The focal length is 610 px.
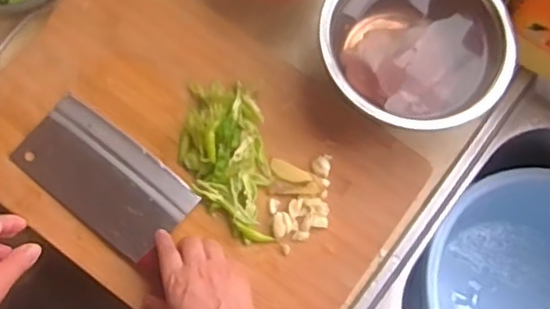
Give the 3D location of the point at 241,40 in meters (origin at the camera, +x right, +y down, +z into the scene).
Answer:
(-0.040, -0.128, 0.696)

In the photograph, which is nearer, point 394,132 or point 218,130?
point 218,130

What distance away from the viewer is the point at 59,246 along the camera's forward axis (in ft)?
2.003

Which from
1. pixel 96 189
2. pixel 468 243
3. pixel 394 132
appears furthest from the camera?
pixel 468 243

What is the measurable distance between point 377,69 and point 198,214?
0.246 m

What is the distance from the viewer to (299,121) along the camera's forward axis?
0.682m

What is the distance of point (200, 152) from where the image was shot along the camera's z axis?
2.079ft

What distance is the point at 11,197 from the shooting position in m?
0.617

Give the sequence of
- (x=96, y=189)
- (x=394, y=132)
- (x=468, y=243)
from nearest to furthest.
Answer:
(x=96, y=189) < (x=394, y=132) < (x=468, y=243)

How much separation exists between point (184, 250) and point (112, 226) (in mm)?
93

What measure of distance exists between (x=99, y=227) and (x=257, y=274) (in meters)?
0.171

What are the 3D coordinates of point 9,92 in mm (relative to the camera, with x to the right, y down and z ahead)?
(-290, -68, 640)

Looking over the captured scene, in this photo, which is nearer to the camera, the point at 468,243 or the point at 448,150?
the point at 448,150

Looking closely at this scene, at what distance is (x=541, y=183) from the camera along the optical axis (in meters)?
0.847

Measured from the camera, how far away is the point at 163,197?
62.7 cm

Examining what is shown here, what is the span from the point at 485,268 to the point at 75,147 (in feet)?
1.834

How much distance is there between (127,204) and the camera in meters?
0.623

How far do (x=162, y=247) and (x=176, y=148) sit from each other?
4.76 inches

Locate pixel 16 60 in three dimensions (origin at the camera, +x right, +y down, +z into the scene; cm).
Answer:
(-28.8, -10.5, 65.2)

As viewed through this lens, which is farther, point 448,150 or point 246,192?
point 448,150

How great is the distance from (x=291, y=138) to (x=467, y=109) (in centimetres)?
17.6

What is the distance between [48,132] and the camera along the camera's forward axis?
2.087ft

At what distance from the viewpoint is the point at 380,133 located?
687mm
